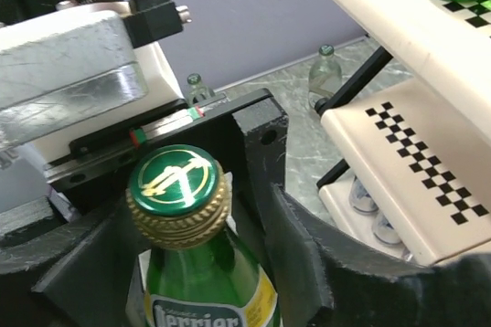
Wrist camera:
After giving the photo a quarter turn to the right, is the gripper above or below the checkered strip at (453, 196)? above
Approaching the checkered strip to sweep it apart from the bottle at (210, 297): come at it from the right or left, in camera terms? left
